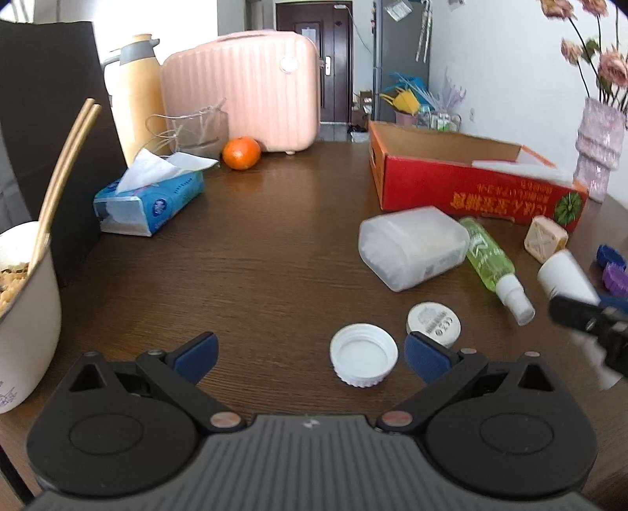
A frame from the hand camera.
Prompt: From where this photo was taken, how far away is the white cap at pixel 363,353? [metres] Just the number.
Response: 0.174

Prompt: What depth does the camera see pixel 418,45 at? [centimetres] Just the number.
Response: 221.6

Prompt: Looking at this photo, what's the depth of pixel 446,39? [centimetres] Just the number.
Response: 176.6

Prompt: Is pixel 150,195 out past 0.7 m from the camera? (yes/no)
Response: no

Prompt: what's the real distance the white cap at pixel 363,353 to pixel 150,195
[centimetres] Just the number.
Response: 28.8

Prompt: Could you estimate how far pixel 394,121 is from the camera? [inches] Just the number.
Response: 105.9

